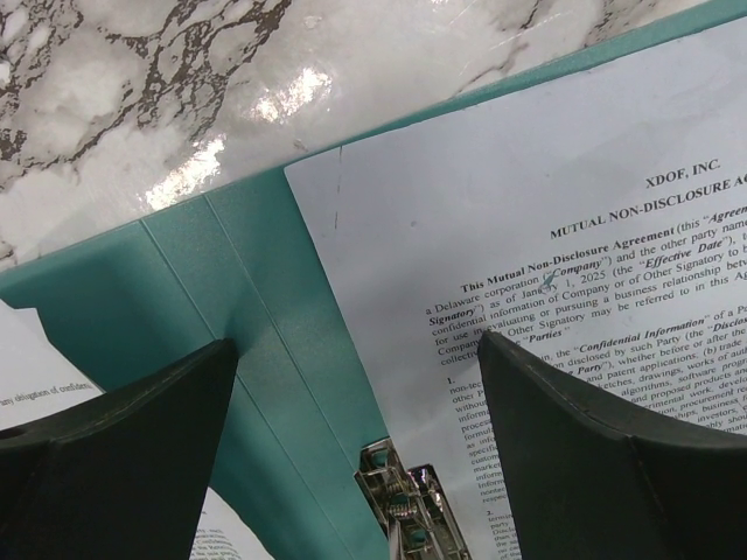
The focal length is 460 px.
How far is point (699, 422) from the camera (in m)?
0.165
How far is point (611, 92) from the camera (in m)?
0.117
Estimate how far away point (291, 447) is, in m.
0.172
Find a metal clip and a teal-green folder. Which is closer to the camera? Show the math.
Metal clip: at (405, 498), depth ≈ 17.9 cm
Teal-green folder: at (222, 265), depth ≈ 13.9 cm
Comparison: 13.9 < 17.9
Closer to the camera: teal-green folder
